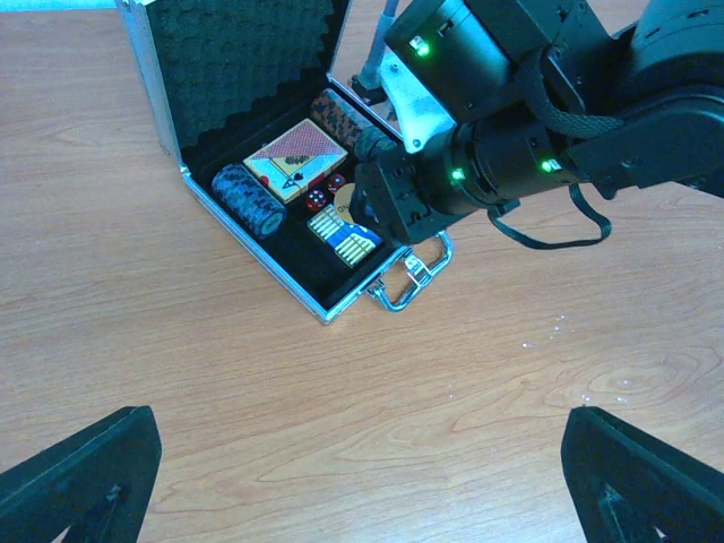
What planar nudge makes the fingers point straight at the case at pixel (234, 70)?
Left: 11.0 centimetres, up: 7.1 centimetres.
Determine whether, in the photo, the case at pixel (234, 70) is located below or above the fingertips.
Above.
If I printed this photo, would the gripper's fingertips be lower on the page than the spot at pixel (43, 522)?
No.
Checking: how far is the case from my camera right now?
About 38.3 centimetres.
